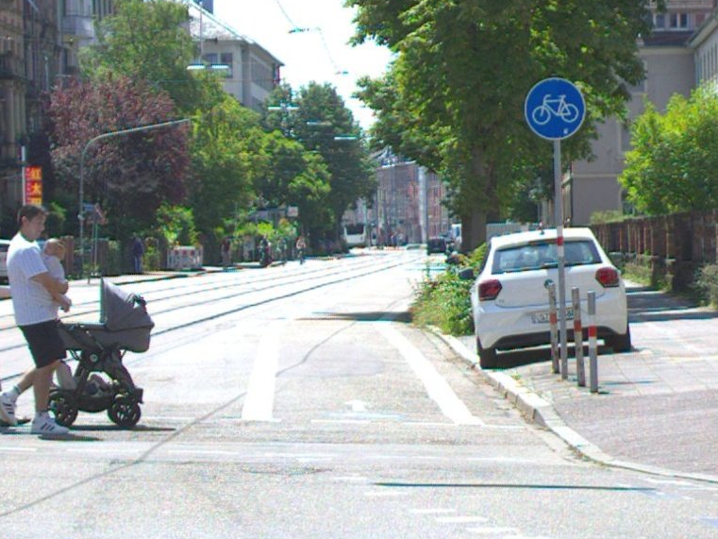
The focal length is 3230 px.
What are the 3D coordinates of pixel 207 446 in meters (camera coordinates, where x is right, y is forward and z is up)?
(-1.08, 23.06, -1.25)

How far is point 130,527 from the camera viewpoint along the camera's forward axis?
1679 centimetres

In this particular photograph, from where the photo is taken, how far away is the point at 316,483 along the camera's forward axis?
65.0ft

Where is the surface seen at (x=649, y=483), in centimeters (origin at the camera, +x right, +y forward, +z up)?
(181, 2012, -133)

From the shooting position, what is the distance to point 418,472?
2076cm

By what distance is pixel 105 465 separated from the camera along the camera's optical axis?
21051mm

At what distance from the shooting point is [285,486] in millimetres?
19525

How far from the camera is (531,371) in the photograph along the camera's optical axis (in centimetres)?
3362

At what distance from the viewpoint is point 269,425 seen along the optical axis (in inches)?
1006

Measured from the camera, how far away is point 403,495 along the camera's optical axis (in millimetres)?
18920

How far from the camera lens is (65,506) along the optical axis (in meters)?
18.0
